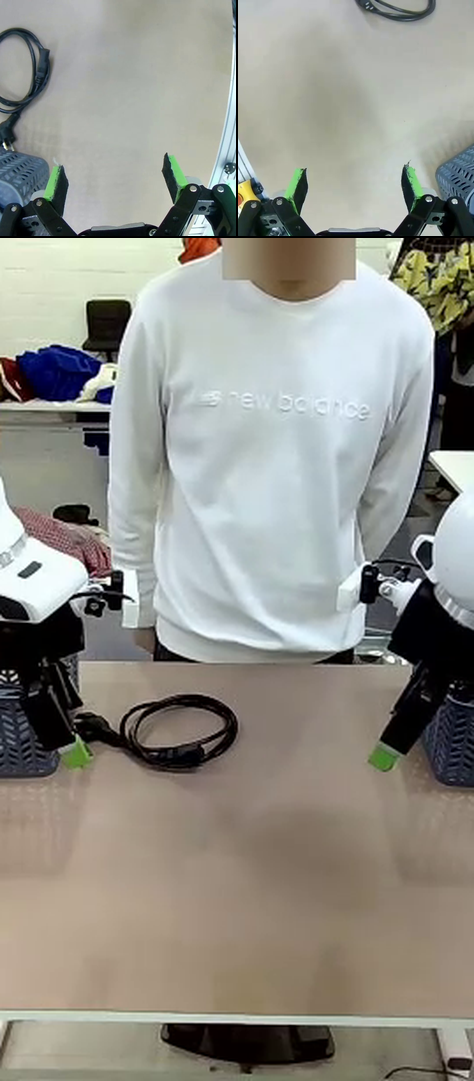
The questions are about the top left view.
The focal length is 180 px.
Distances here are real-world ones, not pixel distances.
how far apart point [7, 168] and point [163, 49]
Round it.
Answer:
31 cm
Find the distance between point [163, 49] and the camera. Round it.
Answer:
28 cm
does point [127, 197] sit closer to the lens than point [227, 150] does
Return a boolean.
Answer:
true
